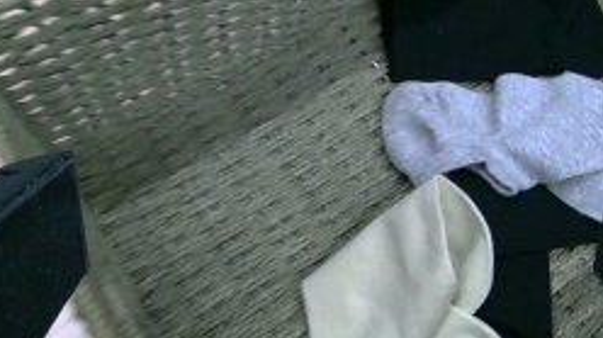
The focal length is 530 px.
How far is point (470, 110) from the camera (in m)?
0.30
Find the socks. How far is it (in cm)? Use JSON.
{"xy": [414, 327], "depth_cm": 23.6}
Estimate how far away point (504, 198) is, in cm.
27.8
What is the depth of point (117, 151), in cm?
28.7
